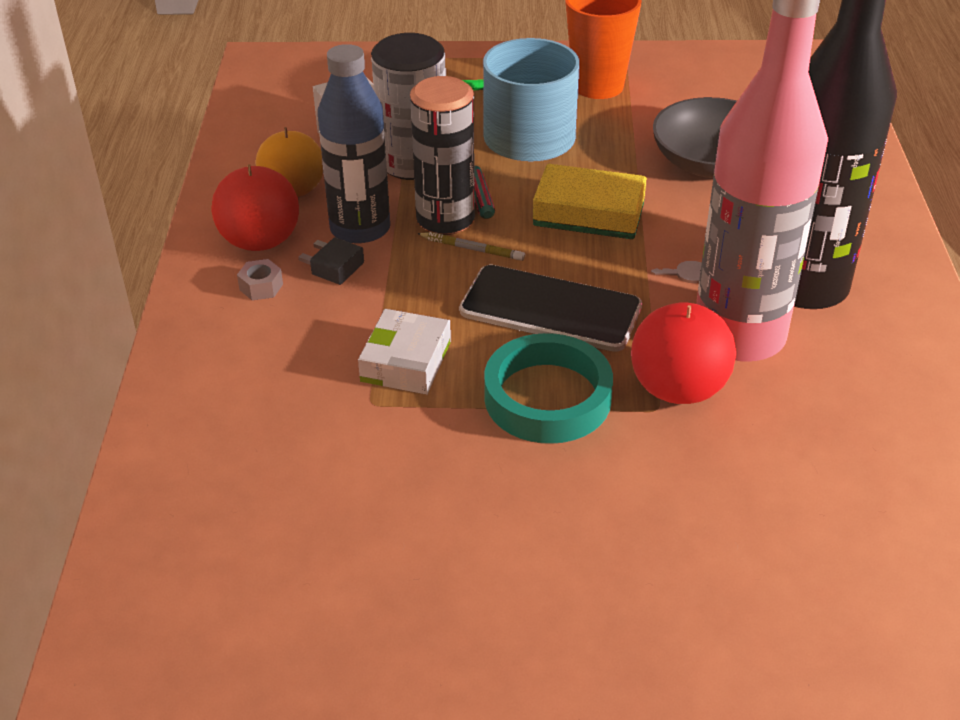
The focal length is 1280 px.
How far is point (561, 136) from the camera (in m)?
1.221
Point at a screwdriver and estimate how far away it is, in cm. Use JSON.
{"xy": [483, 195], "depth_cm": 116.1}
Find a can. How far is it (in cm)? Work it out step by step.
Position in the image: (443, 154)
Opposite edges: (441, 76), (443, 234)
Size in the image = √((443 - 441)² + (234 - 76)²) = 158 px
Real size ≈ 13.9 cm
Distance = focal length · real size / size in the image = 1280 · 13.9 / 158 = 112.6 cm
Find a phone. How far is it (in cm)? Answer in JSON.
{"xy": [551, 306], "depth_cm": 105.3}
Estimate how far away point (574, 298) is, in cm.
106.0
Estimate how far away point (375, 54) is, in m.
1.139
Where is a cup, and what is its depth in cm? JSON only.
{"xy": [602, 43], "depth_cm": 126.1}
